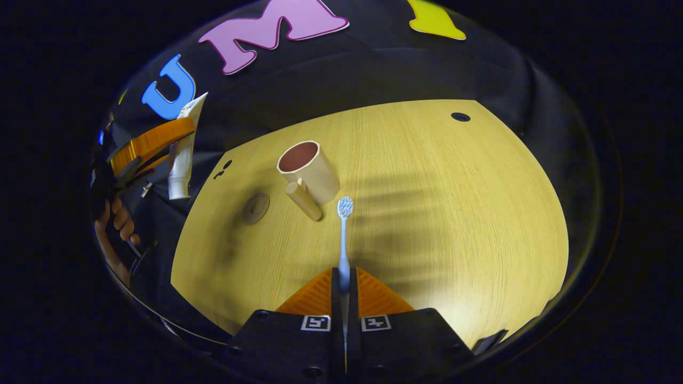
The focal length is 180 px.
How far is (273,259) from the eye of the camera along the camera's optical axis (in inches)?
10.73

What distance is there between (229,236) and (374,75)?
1.969ft

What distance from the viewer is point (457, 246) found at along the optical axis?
0.616 ft

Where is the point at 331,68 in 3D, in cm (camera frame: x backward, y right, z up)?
(-32.3, -2.6, 37.4)

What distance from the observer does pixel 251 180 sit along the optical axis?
45.2 cm

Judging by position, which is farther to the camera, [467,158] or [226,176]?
[226,176]

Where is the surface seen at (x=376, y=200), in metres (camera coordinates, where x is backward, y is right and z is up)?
(-0.276, 0.058, -0.007)

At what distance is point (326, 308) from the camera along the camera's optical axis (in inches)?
3.05

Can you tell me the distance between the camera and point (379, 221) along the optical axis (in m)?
0.253

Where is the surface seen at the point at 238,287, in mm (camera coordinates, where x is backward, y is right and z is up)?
(-255, -208, -208)

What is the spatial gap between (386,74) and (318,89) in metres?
0.196

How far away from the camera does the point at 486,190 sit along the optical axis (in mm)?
211

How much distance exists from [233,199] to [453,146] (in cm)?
57.7

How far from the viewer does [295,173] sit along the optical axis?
0.788 ft

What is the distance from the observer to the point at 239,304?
23.0 cm

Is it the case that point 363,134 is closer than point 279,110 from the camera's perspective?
Yes

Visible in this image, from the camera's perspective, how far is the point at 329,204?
0.306 m

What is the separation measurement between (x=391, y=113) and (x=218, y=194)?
633 millimetres

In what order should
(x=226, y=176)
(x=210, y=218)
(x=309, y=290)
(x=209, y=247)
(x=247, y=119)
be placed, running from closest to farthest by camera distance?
(x=309, y=290) → (x=209, y=247) → (x=210, y=218) → (x=247, y=119) → (x=226, y=176)

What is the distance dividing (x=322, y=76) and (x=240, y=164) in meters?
0.448

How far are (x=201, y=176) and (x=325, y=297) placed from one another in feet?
3.192

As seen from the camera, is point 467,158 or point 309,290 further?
point 467,158

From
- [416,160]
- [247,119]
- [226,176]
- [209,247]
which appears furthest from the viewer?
[226,176]
